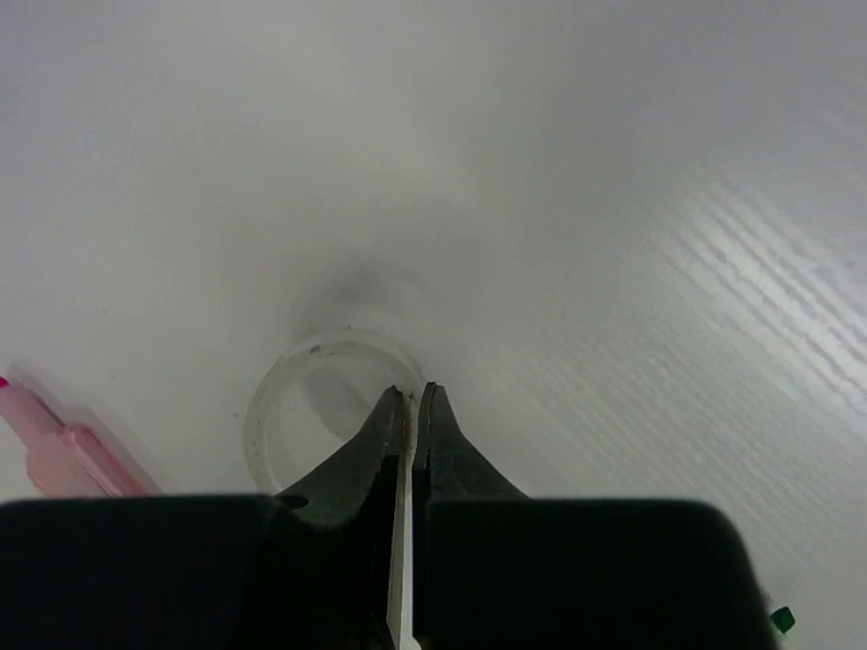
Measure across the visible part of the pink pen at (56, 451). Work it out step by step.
True size ≈ 2.8 cm
Endpoints: (31, 477), (84, 425)
Size in the image = √((84 - 31)² + (477 - 425)²) = 74 px
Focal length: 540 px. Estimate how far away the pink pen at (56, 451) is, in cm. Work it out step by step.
Distance = focal length × true size / size in the image = 540 × 2.8 / 74 = 20.4 cm
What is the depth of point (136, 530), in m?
0.033
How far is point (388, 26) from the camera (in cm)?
15.7
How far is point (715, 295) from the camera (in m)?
0.147
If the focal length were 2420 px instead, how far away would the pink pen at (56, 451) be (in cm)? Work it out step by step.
Distance = focal length × true size / size in the image = 2420 × 2.8 / 74 = 91.6 cm
